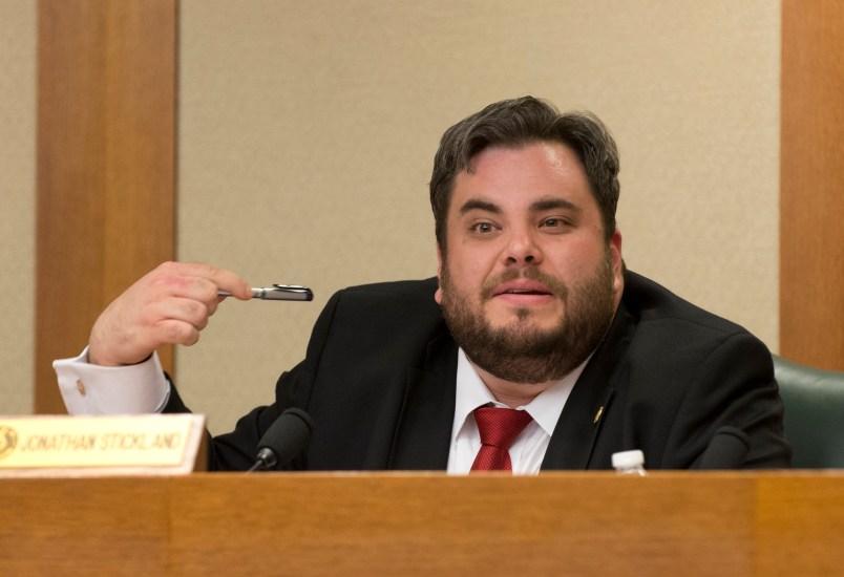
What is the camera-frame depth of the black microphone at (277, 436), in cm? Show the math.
Edges: (300, 409), (255, 471)
Actual size across the view: about 6.4 cm
Size in the image = sqrt((300 - 255)^2 + (471 - 409)^2) = 77 px
Focal length: about 5070 px
Depth = focal length * actual size / size in the image = 5070 * 6.4 / 77 = 421.4 cm
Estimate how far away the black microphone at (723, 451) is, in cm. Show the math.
Edges: (701, 456), (747, 456)
Actual size across the view: about 3.8 cm
Size in the image = 747 - 701 = 46 px
Depth = focal length * actual size / size in the image = 5070 * 3.8 / 46 = 418.8 cm
